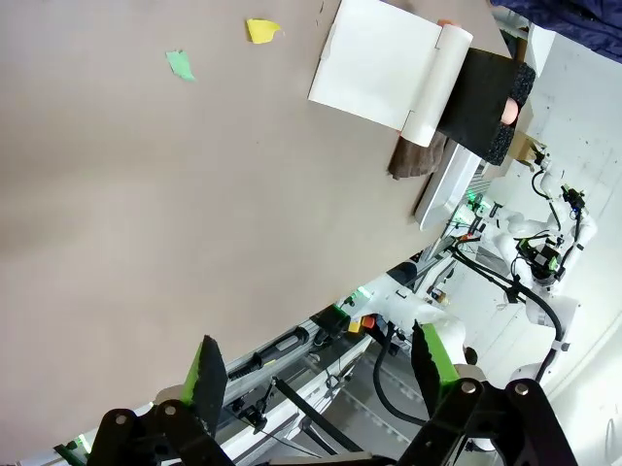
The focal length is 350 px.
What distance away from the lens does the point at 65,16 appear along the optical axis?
107 mm

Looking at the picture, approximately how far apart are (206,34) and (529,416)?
238 millimetres

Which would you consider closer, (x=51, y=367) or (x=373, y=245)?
(x=51, y=367)

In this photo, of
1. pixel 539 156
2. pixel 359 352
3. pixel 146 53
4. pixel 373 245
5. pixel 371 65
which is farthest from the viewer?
pixel 539 156

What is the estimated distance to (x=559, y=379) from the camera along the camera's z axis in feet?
10.68

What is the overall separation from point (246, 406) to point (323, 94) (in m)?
0.84

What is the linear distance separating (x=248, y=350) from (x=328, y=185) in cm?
25.4

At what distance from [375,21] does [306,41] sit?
0.199 feet

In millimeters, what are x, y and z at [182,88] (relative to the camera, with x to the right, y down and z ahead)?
(-83, -99, 188)

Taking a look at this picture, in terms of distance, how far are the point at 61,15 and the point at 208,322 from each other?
0.31 metres

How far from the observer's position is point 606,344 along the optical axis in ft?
9.03

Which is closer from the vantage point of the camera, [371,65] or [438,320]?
[371,65]

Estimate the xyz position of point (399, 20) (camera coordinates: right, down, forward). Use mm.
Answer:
(67, -188, 239)

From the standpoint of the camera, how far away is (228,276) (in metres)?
0.34

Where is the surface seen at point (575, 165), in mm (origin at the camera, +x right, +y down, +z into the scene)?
(2806, -932, 3025)

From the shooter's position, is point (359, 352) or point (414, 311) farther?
point (359, 352)

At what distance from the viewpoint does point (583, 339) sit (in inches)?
120.61

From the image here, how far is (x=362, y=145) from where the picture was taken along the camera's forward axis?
0.39 meters

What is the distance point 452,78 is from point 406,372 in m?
4.19

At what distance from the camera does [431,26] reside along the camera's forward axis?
0.783 ft

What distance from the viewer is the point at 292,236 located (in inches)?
15.38

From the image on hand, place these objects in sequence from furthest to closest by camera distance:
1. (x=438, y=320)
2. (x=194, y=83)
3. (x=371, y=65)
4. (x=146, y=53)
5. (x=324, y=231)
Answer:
(x=438, y=320) > (x=324, y=231) > (x=371, y=65) > (x=194, y=83) > (x=146, y=53)

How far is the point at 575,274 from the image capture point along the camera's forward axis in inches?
123.02
